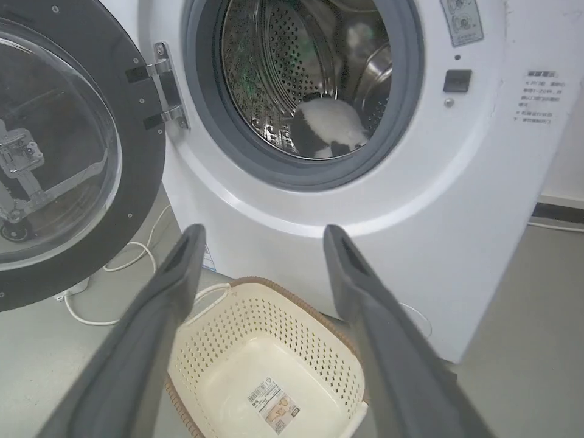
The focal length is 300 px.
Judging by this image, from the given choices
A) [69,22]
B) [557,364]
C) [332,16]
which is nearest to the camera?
[69,22]

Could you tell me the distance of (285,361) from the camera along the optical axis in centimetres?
58.4

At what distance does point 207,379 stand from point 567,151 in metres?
0.956

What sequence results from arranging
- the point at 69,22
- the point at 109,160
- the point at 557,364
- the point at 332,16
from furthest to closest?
1. the point at 332,16
2. the point at 557,364
3. the point at 109,160
4. the point at 69,22

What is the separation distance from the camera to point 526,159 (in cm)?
31.3

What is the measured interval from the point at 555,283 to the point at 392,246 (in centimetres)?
50.0

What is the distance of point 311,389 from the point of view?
540 mm

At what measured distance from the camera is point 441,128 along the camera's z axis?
1.141ft

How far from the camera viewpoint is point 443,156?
0.363m

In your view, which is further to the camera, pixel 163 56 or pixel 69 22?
pixel 163 56

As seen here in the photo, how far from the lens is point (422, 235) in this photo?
417mm

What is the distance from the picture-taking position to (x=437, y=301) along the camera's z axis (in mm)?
473

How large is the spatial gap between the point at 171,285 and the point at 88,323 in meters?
0.808

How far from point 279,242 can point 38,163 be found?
39.5 cm

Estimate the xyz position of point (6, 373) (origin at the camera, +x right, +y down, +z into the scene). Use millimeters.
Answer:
(-650, 357, 584)

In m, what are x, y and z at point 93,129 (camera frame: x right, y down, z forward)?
(-0.286, -0.129, 0.393)

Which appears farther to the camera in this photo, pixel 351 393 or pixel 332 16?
pixel 332 16

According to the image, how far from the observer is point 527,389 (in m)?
0.528

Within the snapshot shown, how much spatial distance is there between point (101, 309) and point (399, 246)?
732mm

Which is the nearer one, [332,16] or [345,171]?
[345,171]

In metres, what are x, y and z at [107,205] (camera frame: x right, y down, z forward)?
(-0.293, -0.021, 0.440)

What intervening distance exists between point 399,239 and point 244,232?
29.0 cm

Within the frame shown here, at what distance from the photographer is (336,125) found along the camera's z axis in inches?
24.60
